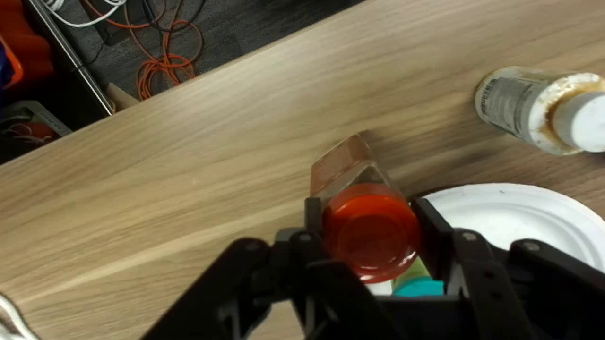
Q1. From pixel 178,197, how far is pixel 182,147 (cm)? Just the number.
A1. 4.7

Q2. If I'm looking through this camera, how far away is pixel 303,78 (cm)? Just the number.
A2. 25.4

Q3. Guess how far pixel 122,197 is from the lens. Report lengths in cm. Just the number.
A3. 30.5

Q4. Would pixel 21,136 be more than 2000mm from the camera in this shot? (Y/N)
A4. N

